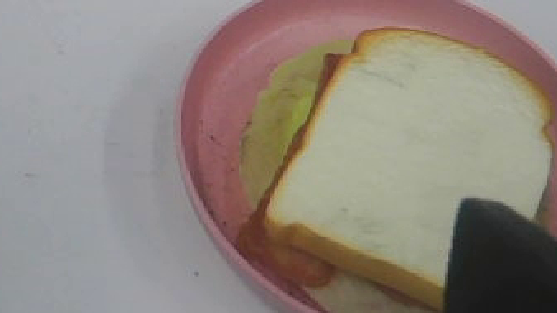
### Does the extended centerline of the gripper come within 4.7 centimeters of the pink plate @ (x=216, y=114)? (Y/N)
N

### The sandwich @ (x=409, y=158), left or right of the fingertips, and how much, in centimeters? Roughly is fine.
right 9 centimeters

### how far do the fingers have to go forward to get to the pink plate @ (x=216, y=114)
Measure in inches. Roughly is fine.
approx. 11 inches

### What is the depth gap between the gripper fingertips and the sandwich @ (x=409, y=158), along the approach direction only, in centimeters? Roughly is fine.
approx. 22 centimeters

